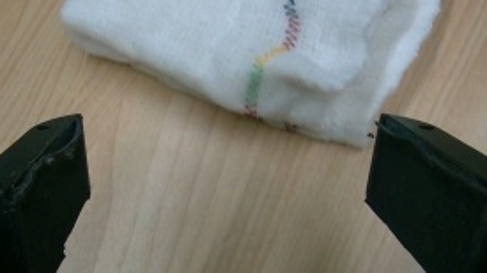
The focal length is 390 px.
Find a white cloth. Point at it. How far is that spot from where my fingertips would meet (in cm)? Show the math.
Where the fingertips would meet: pixel (236, 154), depth ≈ 11.2 cm
White cloth: pixel (275, 22), depth ≈ 13.9 cm
Ahead = object depth − fingertip depth = 13.9 − 11.2 = 2.7 cm
Right of the fingertips ≈ 1.7 cm
Down from the fingertips ≈ -4.7 cm
Straight-line distance = √(ahead² + right² + down²) = √(2.7² + 1.7² + (-4.7)²) = 5.7 cm
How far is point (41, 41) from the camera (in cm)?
19.9
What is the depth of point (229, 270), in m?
0.135
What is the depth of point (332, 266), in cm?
12.8
